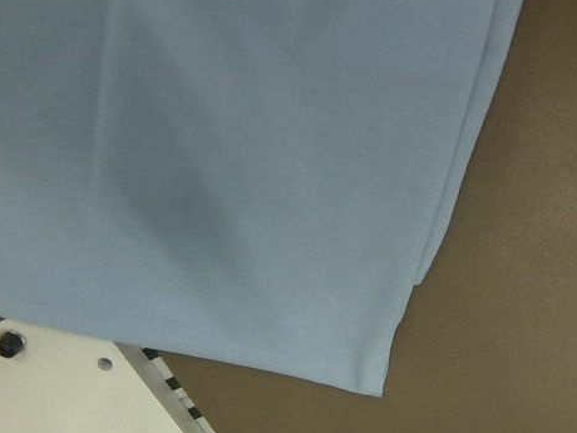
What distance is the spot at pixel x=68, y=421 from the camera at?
Somewhere near 31.7 centimetres.
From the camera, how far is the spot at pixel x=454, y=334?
27.0 centimetres, roughly.
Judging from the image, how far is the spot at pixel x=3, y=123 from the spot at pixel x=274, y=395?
Somewhere around 17.6 centimetres.
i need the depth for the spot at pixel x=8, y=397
31.5 centimetres.
